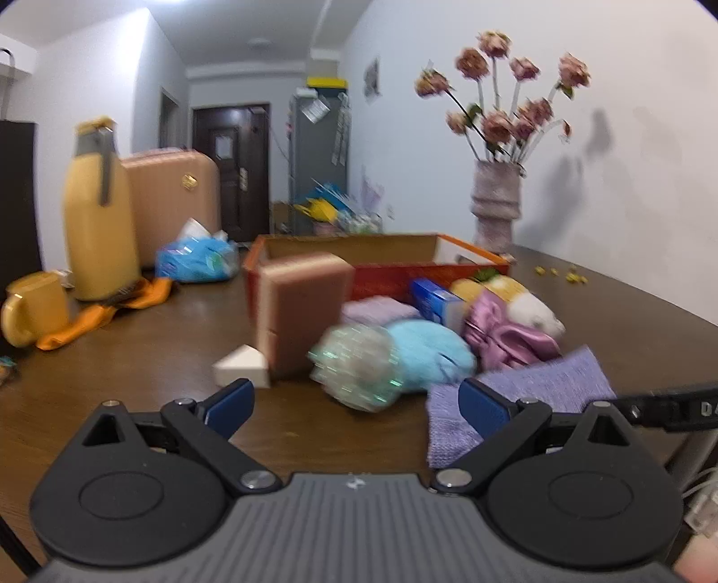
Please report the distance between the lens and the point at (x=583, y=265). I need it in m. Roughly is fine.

The camera is 0.75 meters from the point at (x=583, y=265).

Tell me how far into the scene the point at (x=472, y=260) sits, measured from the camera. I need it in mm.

501 millimeters or so.

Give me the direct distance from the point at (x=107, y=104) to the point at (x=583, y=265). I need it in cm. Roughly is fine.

Straight line: 336 centimeters.

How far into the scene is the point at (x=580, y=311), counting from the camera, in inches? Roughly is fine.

Looks like 17 inches.

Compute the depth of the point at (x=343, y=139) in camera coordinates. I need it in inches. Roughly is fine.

Close to 119 inches.

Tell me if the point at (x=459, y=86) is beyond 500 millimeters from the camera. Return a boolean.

true

